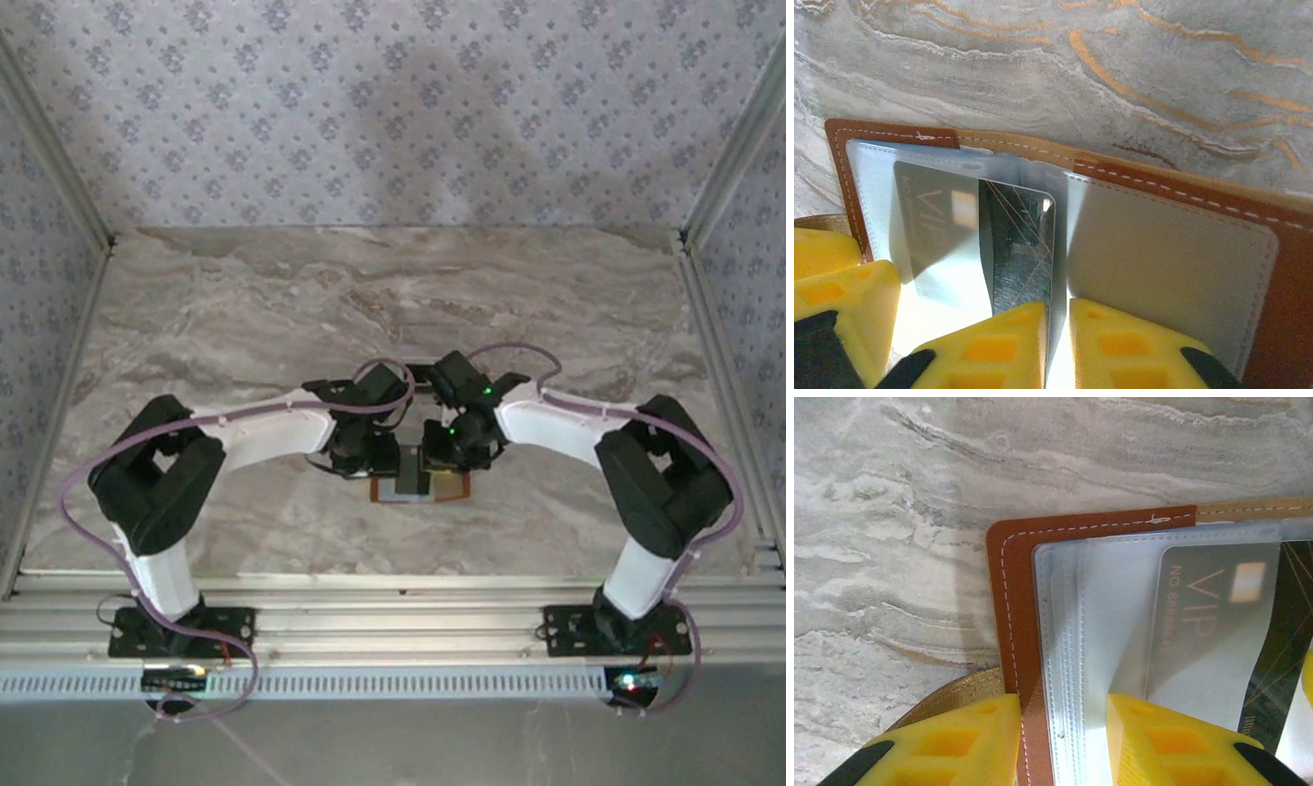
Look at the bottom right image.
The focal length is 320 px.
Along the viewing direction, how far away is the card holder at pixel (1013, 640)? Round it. The camera is separated from the card holder at pixel (1013, 640) by 3 in.
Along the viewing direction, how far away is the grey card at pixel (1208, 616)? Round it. The camera is separated from the grey card at pixel (1208, 616) by 3 in.
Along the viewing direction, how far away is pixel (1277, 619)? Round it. The camera is separated from pixel (1277, 619) by 4 in.
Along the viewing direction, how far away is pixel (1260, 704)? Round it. The camera is separated from pixel (1260, 704) by 4 in.
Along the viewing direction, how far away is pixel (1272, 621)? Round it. The camera is separated from pixel (1272, 621) by 4 in.
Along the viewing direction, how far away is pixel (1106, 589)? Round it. The camera is separated from pixel (1106, 589) by 3 in.
